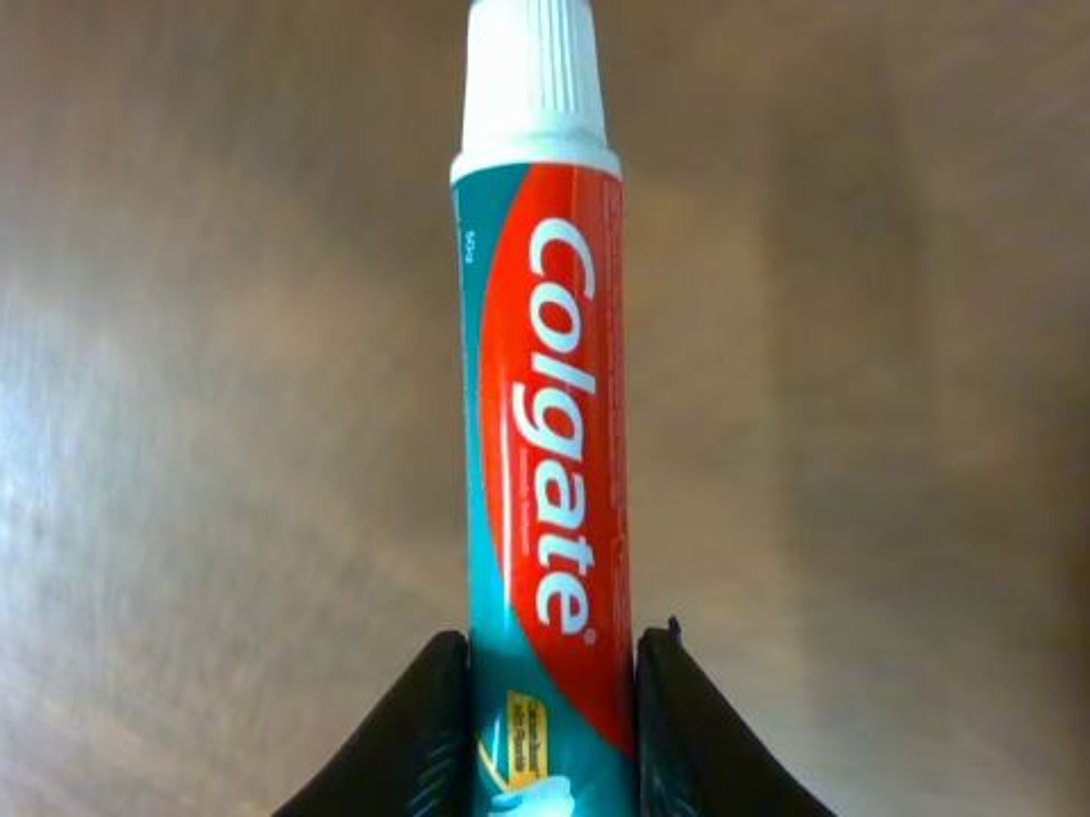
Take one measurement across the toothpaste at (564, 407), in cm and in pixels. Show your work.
Actual span ≈ 1.7 cm
Opposite edges: (467, 410), (621, 406)
Span in the image = √((621 - 467)² + (410 - 406)²) = 154 px
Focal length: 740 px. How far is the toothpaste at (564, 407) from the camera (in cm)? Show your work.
Depth = focal length × actual span / span in the image = 740 × 1.7 / 154 = 8.2 cm
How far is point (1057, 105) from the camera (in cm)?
15.1
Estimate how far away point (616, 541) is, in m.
0.083
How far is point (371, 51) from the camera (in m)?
0.152
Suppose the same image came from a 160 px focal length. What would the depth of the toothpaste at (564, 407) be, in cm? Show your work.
Depth = focal length × actual span / span in the image = 160 × 1.7 / 154 = 1.8 cm
